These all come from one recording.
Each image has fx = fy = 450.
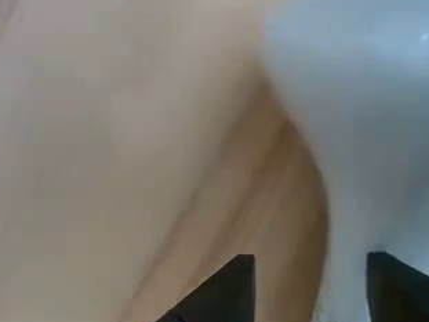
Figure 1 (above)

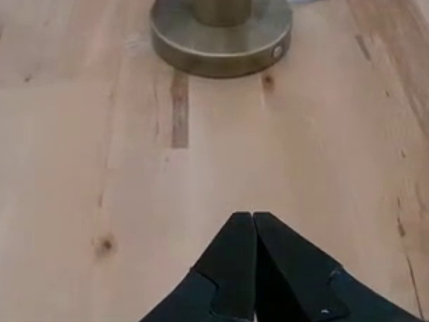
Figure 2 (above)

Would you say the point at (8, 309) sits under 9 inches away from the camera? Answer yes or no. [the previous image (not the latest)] yes
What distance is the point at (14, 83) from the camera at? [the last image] 11.3 inches
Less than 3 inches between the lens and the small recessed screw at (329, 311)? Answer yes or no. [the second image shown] yes
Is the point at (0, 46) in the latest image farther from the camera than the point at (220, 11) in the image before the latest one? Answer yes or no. yes
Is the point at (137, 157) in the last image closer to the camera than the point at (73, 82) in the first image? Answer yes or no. no
